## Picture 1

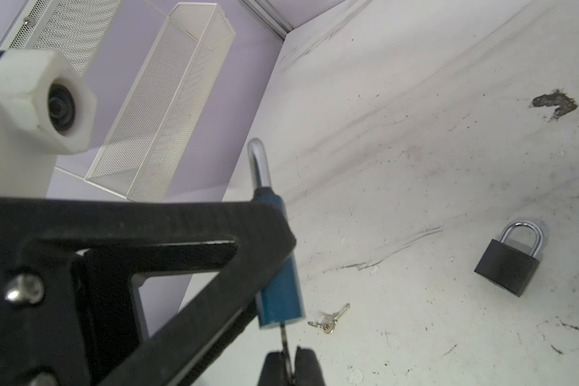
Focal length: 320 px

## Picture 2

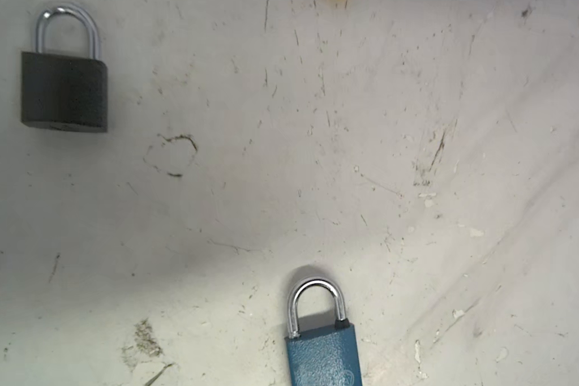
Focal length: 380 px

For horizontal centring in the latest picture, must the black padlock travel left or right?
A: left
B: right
B
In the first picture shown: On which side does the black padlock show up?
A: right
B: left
A
